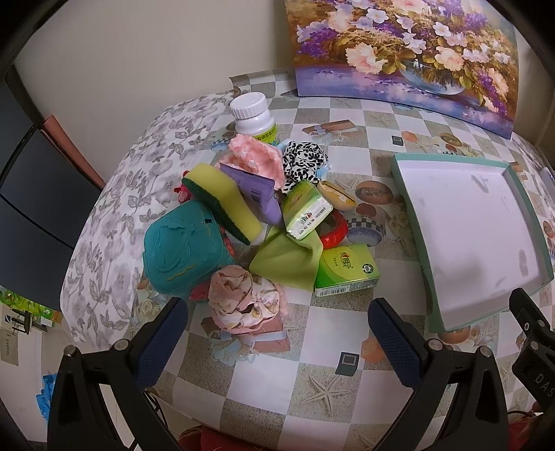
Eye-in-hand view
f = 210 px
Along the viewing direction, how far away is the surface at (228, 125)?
399 mm, roughly.
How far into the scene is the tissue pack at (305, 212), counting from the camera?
It's 195 mm away.
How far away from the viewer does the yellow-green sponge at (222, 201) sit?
About 186 mm.
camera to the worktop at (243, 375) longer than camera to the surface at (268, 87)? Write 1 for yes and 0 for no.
0
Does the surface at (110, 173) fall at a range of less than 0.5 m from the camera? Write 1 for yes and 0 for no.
0
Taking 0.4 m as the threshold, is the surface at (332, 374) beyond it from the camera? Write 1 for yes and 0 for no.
0
